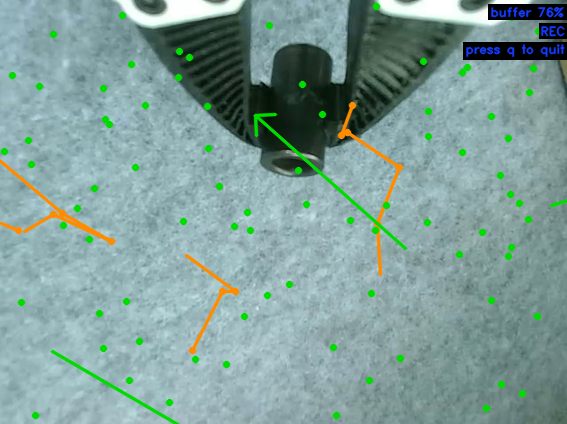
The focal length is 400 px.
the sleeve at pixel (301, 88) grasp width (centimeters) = 2.5
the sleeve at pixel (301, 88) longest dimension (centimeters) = 3.8
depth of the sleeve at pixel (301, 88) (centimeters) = 11.0
